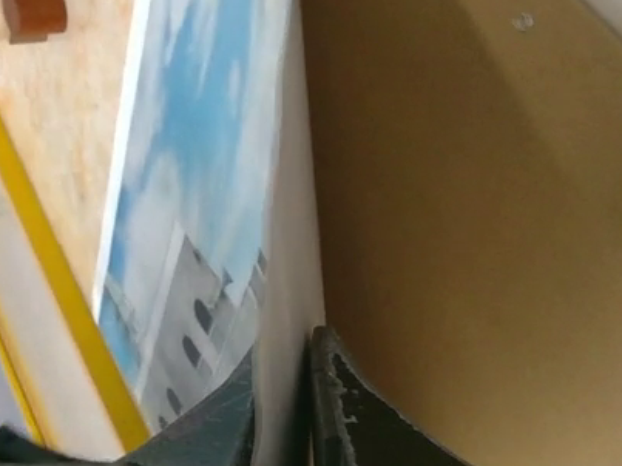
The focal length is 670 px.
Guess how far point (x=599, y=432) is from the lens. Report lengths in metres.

about 0.181 m

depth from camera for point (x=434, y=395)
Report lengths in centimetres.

about 23.1 cm

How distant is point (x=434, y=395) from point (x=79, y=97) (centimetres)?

about 31.3 cm

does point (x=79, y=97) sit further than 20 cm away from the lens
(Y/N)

Y

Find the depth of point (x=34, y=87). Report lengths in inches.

about 19.6 in

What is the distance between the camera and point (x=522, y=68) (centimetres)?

about 17.4 cm

